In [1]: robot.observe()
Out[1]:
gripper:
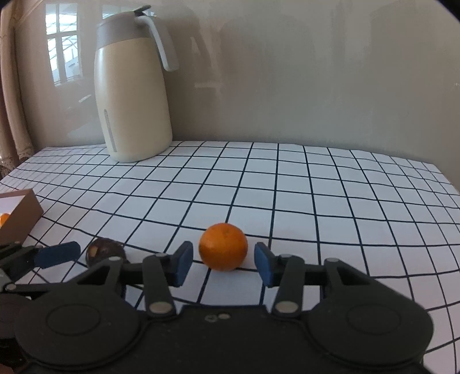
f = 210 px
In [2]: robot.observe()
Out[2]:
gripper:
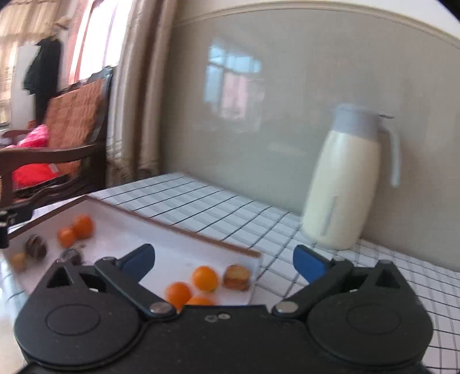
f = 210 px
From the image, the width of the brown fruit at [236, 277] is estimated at 3.5cm.
